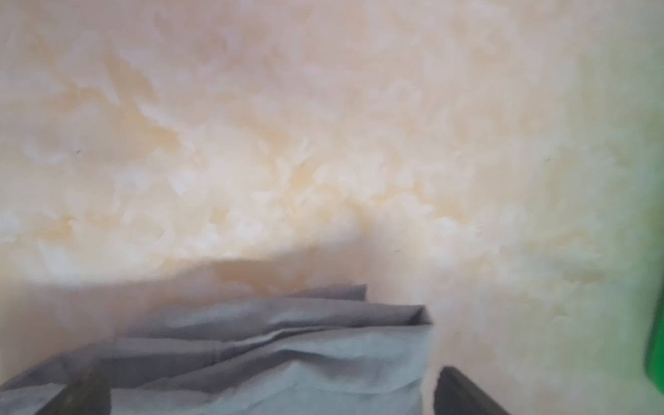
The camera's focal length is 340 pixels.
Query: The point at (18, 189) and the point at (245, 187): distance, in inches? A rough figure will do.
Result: Approx. 4 inches.
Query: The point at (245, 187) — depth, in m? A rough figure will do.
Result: Approx. 0.18 meters.
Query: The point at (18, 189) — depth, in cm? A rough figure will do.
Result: Approx. 13 centimeters.
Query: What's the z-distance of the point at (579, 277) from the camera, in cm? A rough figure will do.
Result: Approx. 32 centimeters.
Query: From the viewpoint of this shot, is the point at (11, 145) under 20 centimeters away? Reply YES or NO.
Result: YES.
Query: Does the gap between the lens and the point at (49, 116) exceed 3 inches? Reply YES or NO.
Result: YES.
